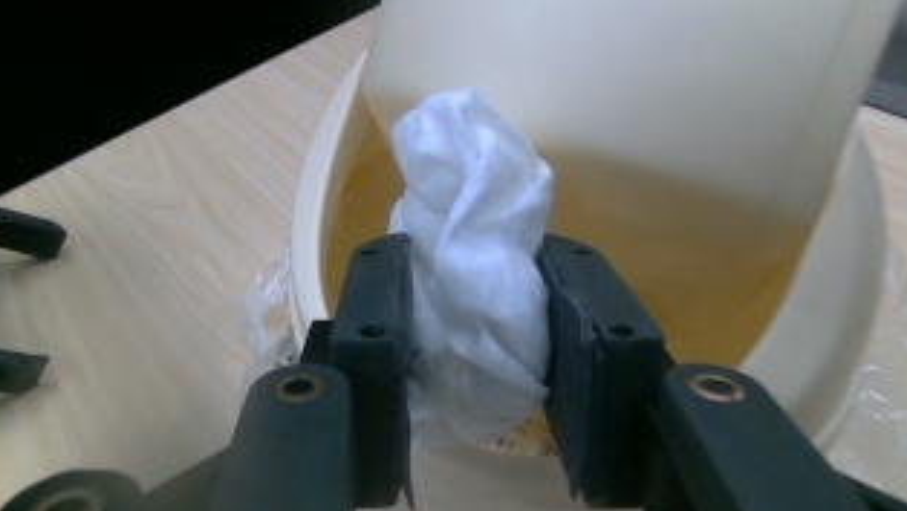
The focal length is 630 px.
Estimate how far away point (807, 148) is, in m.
0.097
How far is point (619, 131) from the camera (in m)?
0.102
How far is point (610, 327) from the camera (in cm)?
7.6
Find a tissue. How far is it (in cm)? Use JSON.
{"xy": [472, 209], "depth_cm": 9.0}
